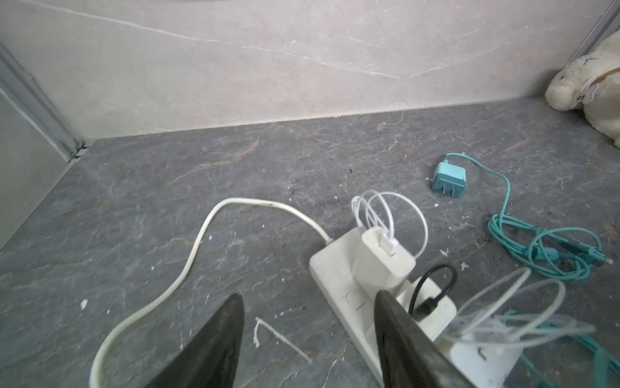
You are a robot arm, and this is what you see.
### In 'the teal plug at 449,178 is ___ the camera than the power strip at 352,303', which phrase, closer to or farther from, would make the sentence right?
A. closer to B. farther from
B

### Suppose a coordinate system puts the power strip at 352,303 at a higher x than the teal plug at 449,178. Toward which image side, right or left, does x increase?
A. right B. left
B

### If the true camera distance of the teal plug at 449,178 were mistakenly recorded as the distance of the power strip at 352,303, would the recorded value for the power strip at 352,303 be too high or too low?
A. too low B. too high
B

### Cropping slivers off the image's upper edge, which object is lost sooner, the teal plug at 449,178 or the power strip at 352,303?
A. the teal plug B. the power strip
A

